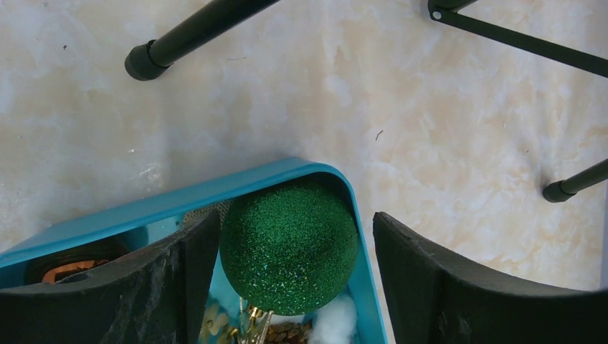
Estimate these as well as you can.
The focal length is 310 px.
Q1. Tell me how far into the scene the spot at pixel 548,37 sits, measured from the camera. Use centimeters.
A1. Depth: 28cm.

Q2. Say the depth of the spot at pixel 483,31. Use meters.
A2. 0.20m, roughly.

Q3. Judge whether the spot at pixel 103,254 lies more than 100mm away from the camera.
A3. yep

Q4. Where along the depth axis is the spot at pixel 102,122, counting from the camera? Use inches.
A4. About 7in from the camera.

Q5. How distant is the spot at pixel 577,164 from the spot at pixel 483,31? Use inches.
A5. Somewhere around 8in.

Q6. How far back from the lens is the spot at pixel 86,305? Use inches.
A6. Depth: 2in.

